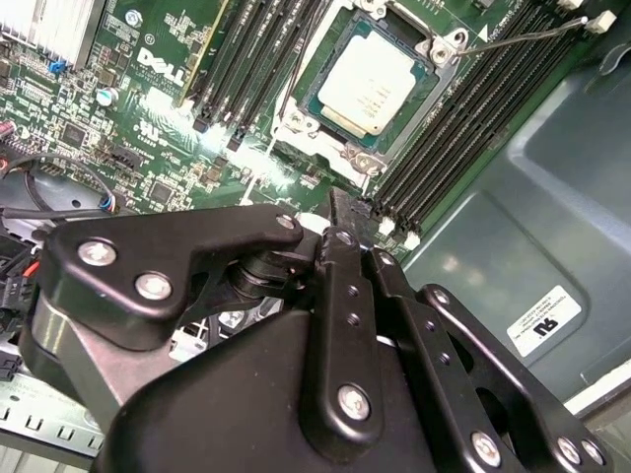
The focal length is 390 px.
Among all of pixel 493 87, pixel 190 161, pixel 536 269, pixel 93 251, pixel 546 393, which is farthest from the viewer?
pixel 190 161

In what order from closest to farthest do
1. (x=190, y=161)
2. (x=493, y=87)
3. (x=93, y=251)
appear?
(x=93, y=251), (x=493, y=87), (x=190, y=161)

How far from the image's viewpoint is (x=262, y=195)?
24.9cm

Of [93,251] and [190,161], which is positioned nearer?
[93,251]

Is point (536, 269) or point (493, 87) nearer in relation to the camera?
point (536, 269)

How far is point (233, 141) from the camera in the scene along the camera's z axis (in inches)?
9.09

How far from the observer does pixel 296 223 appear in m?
0.117

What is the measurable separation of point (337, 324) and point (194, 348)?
0.501ft

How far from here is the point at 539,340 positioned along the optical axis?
0.508ft

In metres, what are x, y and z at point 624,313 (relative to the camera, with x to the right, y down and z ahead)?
(0.106, 0.027, 0.132)

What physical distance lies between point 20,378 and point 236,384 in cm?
22.1

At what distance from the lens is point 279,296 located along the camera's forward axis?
11.4cm

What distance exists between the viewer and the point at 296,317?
3.41 inches

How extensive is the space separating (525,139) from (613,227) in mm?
92

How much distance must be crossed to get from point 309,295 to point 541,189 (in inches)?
5.88

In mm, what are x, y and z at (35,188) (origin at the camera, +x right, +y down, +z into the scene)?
(-175, -29, 242)

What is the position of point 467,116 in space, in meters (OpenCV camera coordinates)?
(0.088, -0.067, 0.222)

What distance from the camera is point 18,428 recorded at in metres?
0.237

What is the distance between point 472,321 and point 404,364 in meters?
0.039

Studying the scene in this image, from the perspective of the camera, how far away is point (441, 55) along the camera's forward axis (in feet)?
0.671

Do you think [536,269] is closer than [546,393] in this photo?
No

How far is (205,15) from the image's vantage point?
198 millimetres

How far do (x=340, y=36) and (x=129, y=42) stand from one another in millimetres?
111
